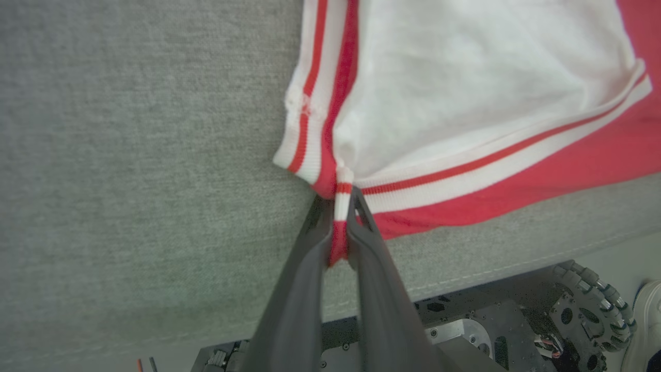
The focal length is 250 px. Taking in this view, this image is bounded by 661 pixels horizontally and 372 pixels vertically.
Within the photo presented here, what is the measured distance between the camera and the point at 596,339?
41.6 centimetres

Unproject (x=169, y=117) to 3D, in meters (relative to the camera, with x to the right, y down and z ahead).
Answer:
(-0.052, -0.019, 0.079)

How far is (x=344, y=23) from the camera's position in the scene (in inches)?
3.39

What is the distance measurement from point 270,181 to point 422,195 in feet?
0.210

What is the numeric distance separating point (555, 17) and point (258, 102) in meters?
0.130

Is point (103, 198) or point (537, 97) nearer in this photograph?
point (103, 198)

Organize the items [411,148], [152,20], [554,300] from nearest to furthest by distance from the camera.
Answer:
[152,20]
[411,148]
[554,300]

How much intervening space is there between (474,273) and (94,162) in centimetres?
16.4

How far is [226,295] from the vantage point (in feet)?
0.306

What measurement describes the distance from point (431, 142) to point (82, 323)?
0.148 meters

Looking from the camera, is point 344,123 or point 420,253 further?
point 420,253

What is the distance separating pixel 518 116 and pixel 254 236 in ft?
0.401

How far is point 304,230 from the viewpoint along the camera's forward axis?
0.081 meters

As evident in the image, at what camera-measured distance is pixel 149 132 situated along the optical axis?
79 millimetres

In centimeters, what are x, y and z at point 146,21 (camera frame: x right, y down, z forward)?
(-5.7, -4.8, 7.5)

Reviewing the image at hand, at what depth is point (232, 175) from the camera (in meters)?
0.086

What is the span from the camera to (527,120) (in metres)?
0.113

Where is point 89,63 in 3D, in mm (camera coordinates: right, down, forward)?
(-74, -34, 73)

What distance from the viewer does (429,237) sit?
0.381 ft

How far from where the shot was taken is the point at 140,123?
7.8 centimetres

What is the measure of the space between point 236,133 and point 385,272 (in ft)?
0.207

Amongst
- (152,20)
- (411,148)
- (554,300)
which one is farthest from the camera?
(554,300)

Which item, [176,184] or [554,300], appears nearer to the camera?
[176,184]
